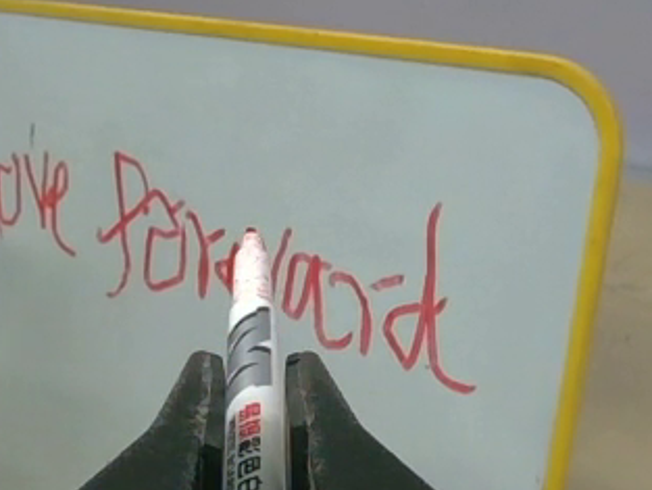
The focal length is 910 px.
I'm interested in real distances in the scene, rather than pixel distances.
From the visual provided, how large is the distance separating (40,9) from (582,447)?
13.59 inches

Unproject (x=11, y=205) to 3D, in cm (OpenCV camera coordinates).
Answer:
(-14.5, -1.8, 40.7)

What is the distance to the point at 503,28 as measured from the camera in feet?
2.108

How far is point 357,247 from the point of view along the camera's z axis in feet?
1.041

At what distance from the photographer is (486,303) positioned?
0.962 ft

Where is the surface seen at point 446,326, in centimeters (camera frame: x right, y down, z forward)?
(3.9, 2.7, 30.1)

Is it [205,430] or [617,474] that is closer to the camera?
[205,430]

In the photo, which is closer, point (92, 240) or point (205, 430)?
point (205, 430)

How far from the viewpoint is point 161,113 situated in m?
0.353

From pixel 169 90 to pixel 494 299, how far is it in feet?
0.490

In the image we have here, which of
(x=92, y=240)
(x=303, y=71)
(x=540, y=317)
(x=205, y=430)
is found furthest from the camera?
(x=92, y=240)

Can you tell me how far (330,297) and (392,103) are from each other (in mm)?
72

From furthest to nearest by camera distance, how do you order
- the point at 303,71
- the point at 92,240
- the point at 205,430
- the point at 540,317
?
the point at 92,240 > the point at 303,71 > the point at 540,317 > the point at 205,430

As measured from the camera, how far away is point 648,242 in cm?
58.9

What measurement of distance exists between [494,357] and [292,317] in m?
0.079

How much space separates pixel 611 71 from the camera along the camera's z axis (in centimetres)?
62.9

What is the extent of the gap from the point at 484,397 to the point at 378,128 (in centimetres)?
9.6

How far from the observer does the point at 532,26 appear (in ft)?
2.071

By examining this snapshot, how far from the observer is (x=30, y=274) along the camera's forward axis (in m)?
0.411

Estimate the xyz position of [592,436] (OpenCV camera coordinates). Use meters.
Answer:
(0.141, 0.102, 0.487)

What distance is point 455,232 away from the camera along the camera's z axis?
0.298 metres

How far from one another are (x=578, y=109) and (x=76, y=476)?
288mm

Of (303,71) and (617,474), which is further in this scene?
(617,474)
